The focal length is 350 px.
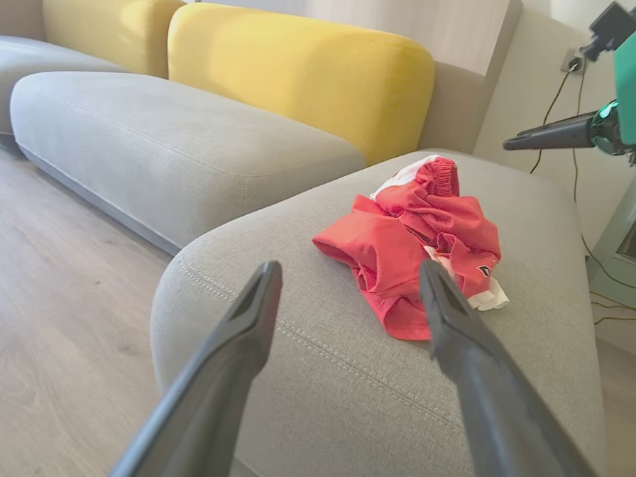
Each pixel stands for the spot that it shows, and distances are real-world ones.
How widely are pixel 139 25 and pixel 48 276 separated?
124.5 centimetres

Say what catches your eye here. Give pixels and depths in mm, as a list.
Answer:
- separate grey seat (334, 382): 339 mm
- wall socket (568, 58): 1117 mm
- long low sofa (177, 140): 814 mm

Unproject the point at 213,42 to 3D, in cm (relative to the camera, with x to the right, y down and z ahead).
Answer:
(-40.2, -75.3, 135.5)

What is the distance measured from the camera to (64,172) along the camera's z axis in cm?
111.8

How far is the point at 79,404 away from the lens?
62.2 centimetres

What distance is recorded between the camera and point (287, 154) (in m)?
0.840

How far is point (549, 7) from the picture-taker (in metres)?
1.110

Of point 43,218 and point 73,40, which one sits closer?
point 43,218

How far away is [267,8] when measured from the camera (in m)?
1.524

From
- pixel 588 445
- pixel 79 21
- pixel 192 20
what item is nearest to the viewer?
pixel 588 445

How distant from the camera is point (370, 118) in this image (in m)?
1.063

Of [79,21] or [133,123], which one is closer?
[133,123]

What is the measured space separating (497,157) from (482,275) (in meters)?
1.213

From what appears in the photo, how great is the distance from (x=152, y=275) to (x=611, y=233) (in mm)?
1504

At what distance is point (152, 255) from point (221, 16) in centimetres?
95.8

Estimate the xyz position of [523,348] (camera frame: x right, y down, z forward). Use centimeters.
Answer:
(21.5, 11.7, 34.3)

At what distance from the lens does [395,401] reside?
0.316 m

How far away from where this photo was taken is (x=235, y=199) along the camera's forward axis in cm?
75.1
